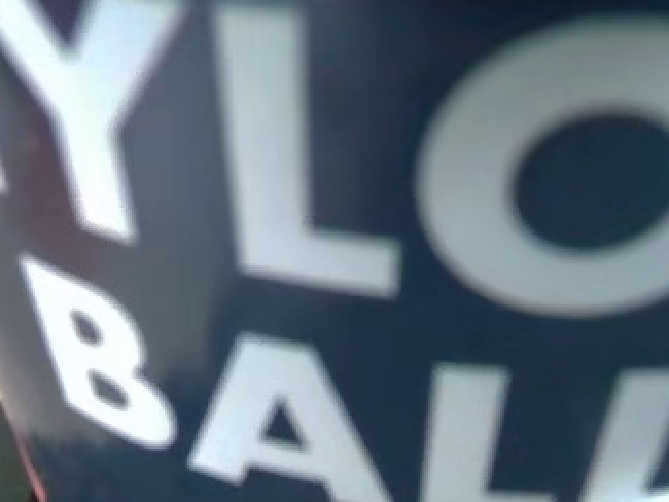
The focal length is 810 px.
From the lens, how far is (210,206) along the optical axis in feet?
0.137

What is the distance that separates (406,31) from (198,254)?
17 millimetres

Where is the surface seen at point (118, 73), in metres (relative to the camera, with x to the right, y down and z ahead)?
(-0.010, -0.009, 0.040)

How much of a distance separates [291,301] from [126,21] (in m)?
0.016

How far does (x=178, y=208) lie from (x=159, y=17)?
0.010 metres

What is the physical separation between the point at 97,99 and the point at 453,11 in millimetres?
18

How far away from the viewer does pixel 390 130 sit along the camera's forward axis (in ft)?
0.121

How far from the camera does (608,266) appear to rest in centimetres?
3.9

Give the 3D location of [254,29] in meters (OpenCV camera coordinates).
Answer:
(-0.004, -0.010, 0.036)

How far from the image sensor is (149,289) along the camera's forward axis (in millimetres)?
47

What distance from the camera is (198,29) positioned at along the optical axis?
3.7cm

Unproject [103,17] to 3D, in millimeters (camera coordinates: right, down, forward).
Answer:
(-11, -11, 38)

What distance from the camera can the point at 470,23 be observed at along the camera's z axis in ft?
0.113

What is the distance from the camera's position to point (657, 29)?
34 mm

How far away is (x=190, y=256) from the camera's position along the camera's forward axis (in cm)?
4.4

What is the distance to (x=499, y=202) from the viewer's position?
3.8 cm
